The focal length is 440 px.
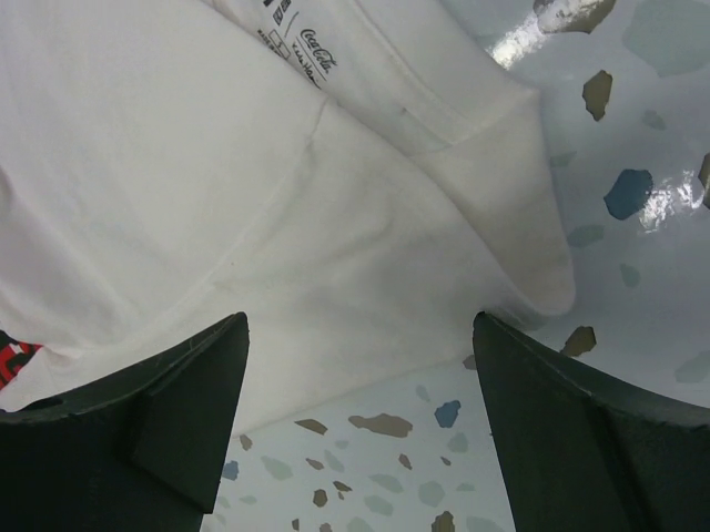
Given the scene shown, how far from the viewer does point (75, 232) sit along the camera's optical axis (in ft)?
0.795

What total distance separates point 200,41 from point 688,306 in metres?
0.202

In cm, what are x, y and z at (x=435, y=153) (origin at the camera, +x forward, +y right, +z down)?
(15.3, 2.5, -4.2)

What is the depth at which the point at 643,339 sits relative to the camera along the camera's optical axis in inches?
5.71

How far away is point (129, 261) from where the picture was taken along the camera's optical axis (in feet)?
0.762

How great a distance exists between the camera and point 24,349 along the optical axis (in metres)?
0.306

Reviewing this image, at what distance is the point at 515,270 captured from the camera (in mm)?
154

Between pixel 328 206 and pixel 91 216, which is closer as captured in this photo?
pixel 328 206

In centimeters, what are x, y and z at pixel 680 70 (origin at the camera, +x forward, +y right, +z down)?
(11.9, 8.8, -5.6)

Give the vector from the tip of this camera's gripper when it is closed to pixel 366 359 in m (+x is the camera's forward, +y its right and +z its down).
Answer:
(0.043, 0.003, 0.020)

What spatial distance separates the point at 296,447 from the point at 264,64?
0.601 ft

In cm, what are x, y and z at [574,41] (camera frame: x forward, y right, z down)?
(12.7, 6.2, -6.8)

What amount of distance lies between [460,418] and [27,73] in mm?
268

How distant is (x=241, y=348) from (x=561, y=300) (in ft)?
0.359

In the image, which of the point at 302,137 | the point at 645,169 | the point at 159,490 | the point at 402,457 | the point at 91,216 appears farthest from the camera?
the point at 91,216

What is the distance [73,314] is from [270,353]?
14.7 centimetres

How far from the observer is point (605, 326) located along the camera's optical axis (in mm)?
149

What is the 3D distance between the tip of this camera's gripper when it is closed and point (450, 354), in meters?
0.047

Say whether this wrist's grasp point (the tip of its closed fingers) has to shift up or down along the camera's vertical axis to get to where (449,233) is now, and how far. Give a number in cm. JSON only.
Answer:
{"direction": "up", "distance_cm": 3.2}

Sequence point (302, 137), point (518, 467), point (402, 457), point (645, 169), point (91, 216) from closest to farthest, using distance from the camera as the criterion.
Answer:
point (518, 467) → point (645, 169) → point (302, 137) → point (402, 457) → point (91, 216)

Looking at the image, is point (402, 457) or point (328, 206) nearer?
point (328, 206)

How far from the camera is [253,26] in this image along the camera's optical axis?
164 mm

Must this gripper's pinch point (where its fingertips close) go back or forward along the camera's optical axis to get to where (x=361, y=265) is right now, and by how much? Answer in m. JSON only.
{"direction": "forward", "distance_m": 0.029}

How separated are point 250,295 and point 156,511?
0.130 metres

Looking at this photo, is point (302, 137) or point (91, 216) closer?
point (302, 137)

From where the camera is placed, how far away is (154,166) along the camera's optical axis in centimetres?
20.5

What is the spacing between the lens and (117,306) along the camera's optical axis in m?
0.250
